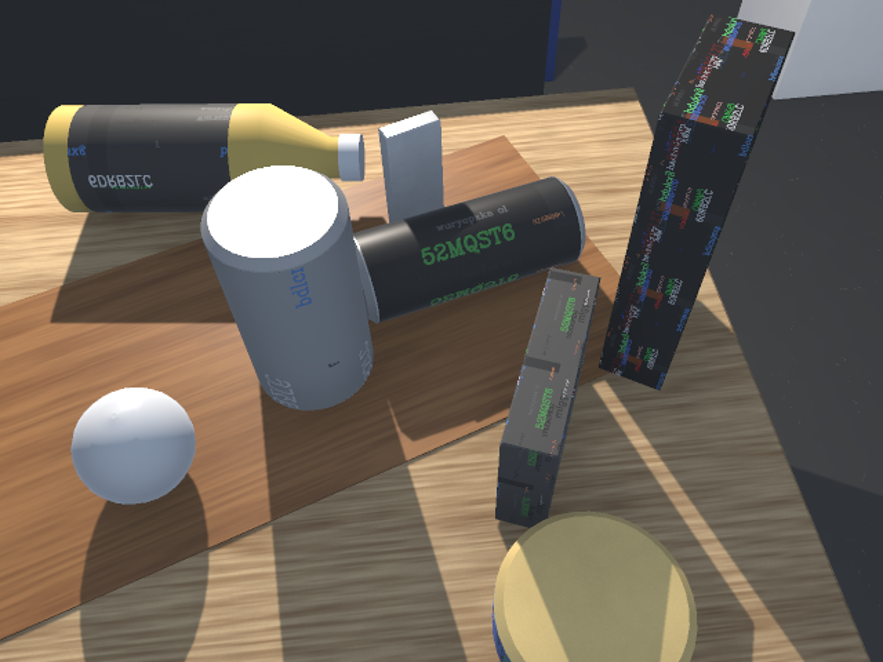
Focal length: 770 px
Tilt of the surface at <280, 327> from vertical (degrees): 0
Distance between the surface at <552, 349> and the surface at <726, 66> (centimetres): 13.6
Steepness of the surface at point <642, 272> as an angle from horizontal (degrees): 90
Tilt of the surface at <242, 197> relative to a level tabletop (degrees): 0
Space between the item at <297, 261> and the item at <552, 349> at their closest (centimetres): 8.8
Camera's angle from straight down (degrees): 37
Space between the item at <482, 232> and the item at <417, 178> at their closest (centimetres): 1.6
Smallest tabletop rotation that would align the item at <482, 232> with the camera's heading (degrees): 72
